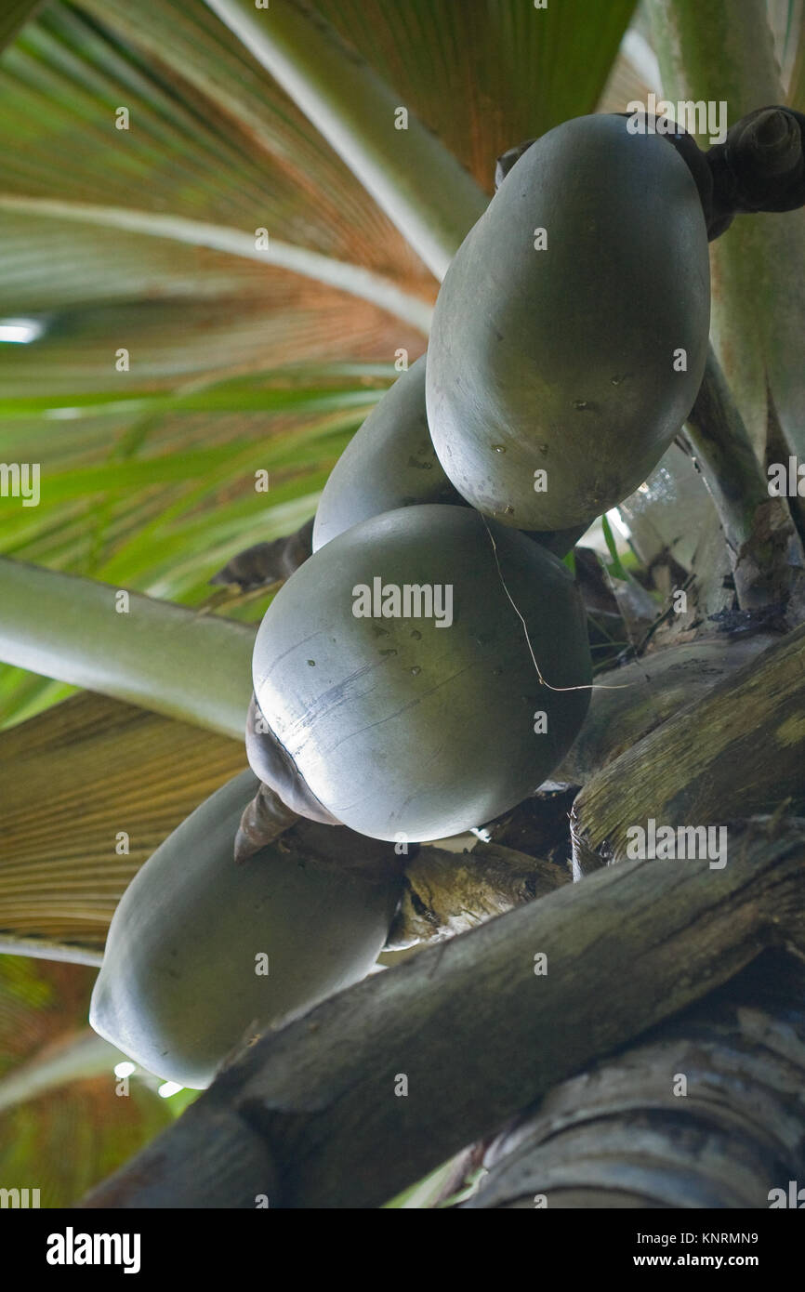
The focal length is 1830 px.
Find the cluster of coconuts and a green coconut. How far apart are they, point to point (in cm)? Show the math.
Cluster of coconuts: pixel (431, 596), depth ≈ 172.6 cm
Green coconut: pixel (570, 328), depth ≈ 157.6 cm
Gap in the image plane ≈ 25.4 cm
Depth gap = 172.6 − 157.6 = 15.0 cm
Distance = √(gap in the image plane² + depth gap²) = √(25.4² + 15.0²) = 29.5 cm
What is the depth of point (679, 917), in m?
1.46
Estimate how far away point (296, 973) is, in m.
1.97
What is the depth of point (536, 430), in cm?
162.3
